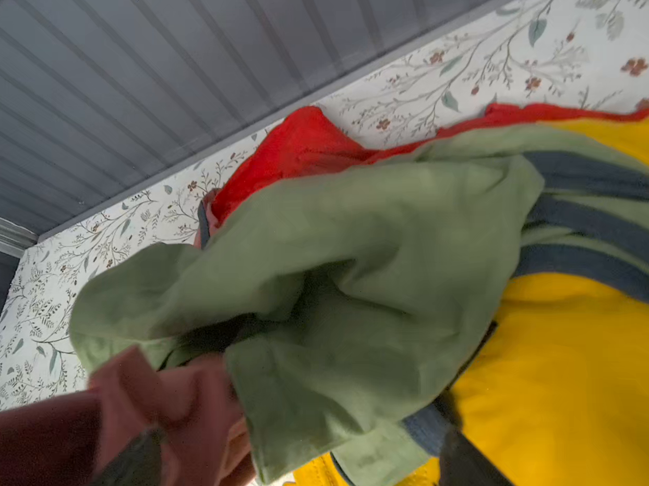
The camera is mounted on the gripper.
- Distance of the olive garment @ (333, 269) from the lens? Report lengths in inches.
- 7.0 in or so.
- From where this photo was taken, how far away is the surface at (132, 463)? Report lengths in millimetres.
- Depth: 73 mm.
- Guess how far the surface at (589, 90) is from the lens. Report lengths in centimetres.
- 31.8 cm.
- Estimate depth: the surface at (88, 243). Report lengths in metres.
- 0.603 m from the camera.
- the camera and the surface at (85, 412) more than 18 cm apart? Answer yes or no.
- No
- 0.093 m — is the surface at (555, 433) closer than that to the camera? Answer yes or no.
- No
